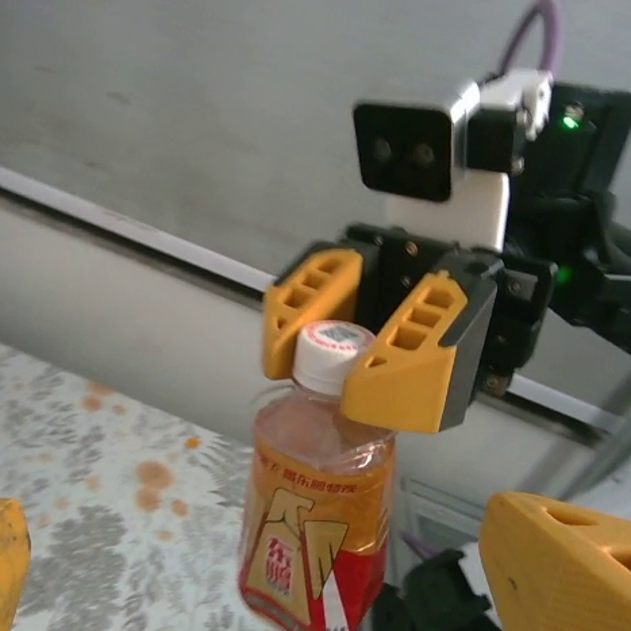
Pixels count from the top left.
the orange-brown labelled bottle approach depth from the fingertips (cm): 8
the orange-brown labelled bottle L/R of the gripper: right
